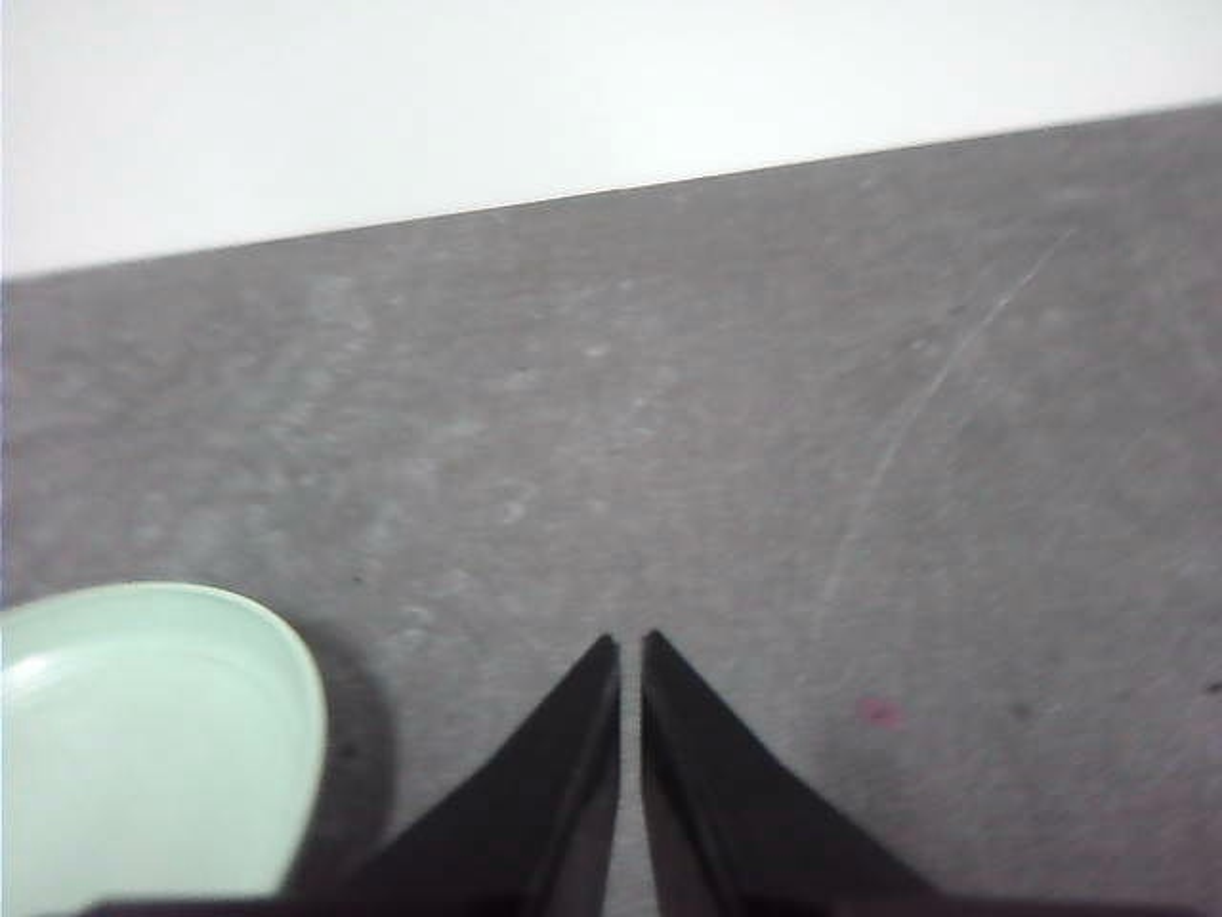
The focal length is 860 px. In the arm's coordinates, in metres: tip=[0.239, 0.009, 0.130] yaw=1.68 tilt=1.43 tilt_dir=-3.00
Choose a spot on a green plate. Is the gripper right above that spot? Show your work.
Green plate: at (167, 715)
Spot straight below the gripper: below the image
Gap right in the image ≈ -0.177 m
Gap up in the image ≈ 0.114 m
Image right, in the arm's axes = (cos(yaw), sin(yaw)) = (cos(1.68), sin(1.68)) = (-0.109, 0.994)
Image up, in the arm's axes = (-sin(yaw), cos(yaw)) = (-0.994, -0.109)
Move = gap right × image right + gap up × image up = -0.177 × (-0.109, 0.994) + 0.114 × (-0.994, -0.109) = (-0.094, -0.188) m
New position = tip + move = (0.239, 0.009) + (-0.094, -0.188) = (0.145, -0.179) m
Distance to move = √((-0.094)² + (-0.188)²) = 0.210 m
Lined up (within 0.02 m)? 0.210 ≥ 0.02, so no
